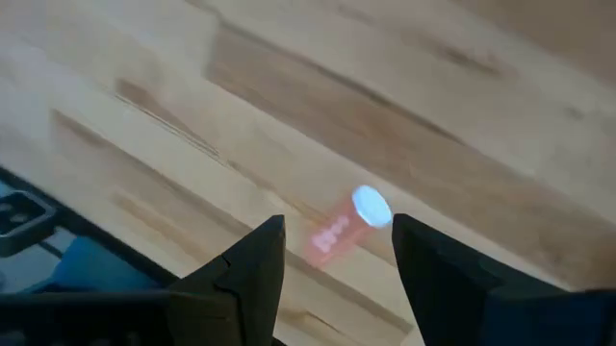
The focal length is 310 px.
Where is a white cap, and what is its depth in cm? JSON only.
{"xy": [372, 210], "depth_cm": 21.2}
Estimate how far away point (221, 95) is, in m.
0.211
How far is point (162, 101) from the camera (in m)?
0.225
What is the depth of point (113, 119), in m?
0.243
